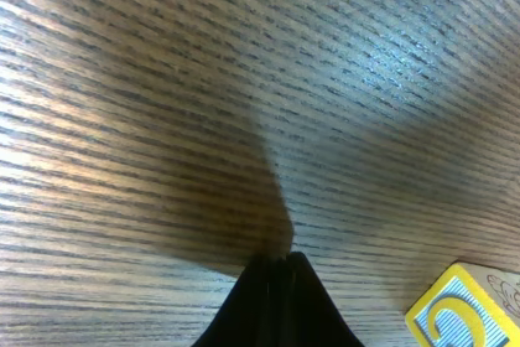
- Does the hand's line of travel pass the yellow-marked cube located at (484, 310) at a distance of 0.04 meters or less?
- Nope
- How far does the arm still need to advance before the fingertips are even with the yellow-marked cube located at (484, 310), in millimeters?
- About 10 millimeters
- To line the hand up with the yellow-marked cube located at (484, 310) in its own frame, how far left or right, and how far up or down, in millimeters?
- 60 millimeters to the right, then 25 millimeters down
